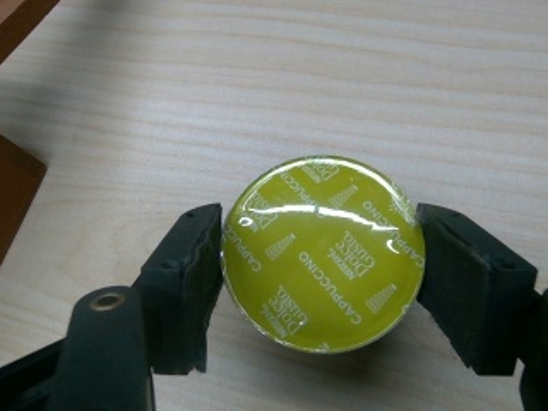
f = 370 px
The range from the camera to the surface at [170, 379] is 123 millimetres.
The distance between the lens and the surface at [101, 96] is 169 millimetres.
The distance from the camera to the coffee capsule @ [322, 254] is 82 millimetres.
Relative to the camera, the surface at [396, 387] sits at a depth of 113 millimetres.
The surface at [124, 199] sits 149 millimetres from the camera.
